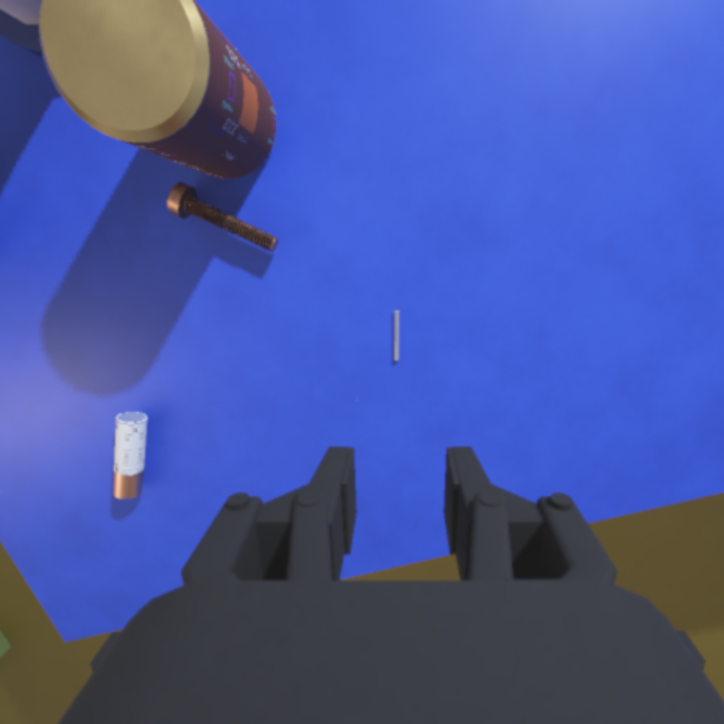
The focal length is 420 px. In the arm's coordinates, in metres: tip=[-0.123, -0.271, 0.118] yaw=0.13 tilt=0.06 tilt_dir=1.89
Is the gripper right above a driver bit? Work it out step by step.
Driver bit: pixel (395, 334)
Going straight down, the gripper lands at: (403, 335)
Error right in the image ≈ -0.007 m
Error up in the image ≈ 0.002 m
Image right, in the arm's axes = (cos(yaw), sin(yaw)) = (cos(0.13), sin(0.13)) = (0.992, 0.130)
Image up, in the arm's axes = (-sin(yaw), cos(yaw)) = (-0.130, 0.992)
Move = error right · image right + error up · image up = -0.007 · (0.992, 0.130) + 0.002 · (-0.130, 0.992) = (-0.007, 0.001) m
Goal = tip + move = (-0.123, -0.271) + (-0.007, 0.001) = (-0.130, -0.270) m
Distance to move = √((-0.007)² + 0.001²) = 0.007 m
Lined up (within 0.02 m)? 0.007 < 0.02, so yes
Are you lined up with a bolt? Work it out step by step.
Bolt: pixel (191, 203)
Going straight down, the gripper lands at: (403, 335)
Error right in the image ≈ -0.146 m
Error up in the image ≈ 0.094 m
Image right, in the arm's axes = (cos(yaw), sin(yaw)) = (cos(0.13), sin(0.13)) = (0.992, 0.130)
Image up, in the arm's axes = (-sin(yaw), cos(yaw)) = (-0.130, 0.992)
Move = error right · image right + error up · image up = -0.146 · (0.992, 0.130) + 0.094 · (-0.130, 0.992) = (-0.157, 0.074) m
Goal = tip + move = (-0.123, -0.271) + (-0.157, 0.074) = (-0.280, -0.197) m
Distance to move = √((-0.157)² + 0.074²) = 0.174 m
Lined up (within 0.02 m)? 0.174 ≥ 0.02, so no
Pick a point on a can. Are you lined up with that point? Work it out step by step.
Can: pixel (159, 81)
Going straight down, the gripper lands at: (403, 335)
Error right in the image ≈ -0.108 m
Error up in the image ≈ 0.134 m
Image right, in the arm's axes = (cos(yaw), sin(yaw)) = (cos(0.13), sin(0.13)) = (0.992, 0.130)
Image up, in the arm's axes = (-sin(yaw), cos(yaw)) = (-0.130, 0.992)
Move = error right · image right + error up · image up = -0.108 · (0.992, 0.130) + 0.134 · (-0.130, 0.992) = (-0.125, 0.119) m
Goal = tip + move = (-0.123, -0.271) + (-0.125, 0.119) = (-0.248, -0.152) m
Distance to move = √((-0.125)² + 0.119²) = 0.173 m
Lined up (within 0.02 m)? 0.173 ≥ 0.02, so no
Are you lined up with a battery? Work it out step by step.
Battery: pixel (130, 454)
Going straight down, the gripper lands at: (403, 335)
Error right in the image ≈ -0.219 m
Error up in the image ≈ -0.094 m
Image right, in the arm's axes = (cos(yaw), sin(yaw)) = (cos(0.13), sin(0.13)) = (0.992, 0.130)
Image up, in the arm's axes = (-sin(yaw), cos(yaw)) = (-0.130, 0.992)
Move = error right · image right + error up · image up = -0.219 · (0.992, 0.130) + (-0.094) · (-0.130, 0.992) = (-0.205, -0.122) m
Goal = tip + move = (-0.123, -0.271) + (-0.205, -0.122) = (-0.328, -0.393) m
Distance to move = √((-0.205)² + (-0.122)²) = 0.239 m
Lined up (within 0.02 m)? 0.239 ≥ 0.02, so no
